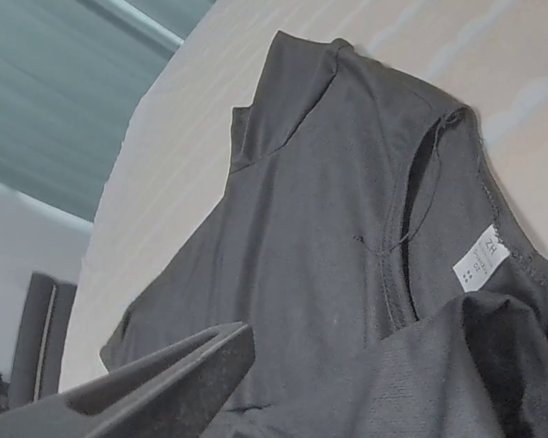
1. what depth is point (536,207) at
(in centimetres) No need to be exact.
13 cm.
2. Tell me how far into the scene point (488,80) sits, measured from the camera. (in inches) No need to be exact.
7 in.
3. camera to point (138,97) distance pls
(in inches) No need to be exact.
76 in.
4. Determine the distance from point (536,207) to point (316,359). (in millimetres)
152 mm.
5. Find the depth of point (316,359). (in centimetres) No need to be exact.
22 cm.
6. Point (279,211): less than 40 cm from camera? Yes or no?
Yes.
